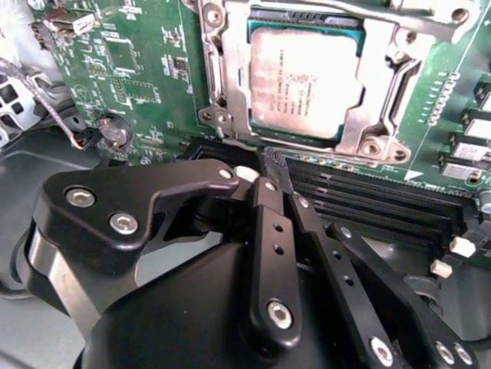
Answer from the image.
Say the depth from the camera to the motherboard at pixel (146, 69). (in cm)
15.3 centimeters
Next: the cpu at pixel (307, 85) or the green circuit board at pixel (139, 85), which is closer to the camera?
the cpu
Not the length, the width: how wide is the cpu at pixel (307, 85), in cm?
4.5 centimeters
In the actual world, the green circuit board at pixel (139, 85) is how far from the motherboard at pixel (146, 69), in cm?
1.3 centimeters
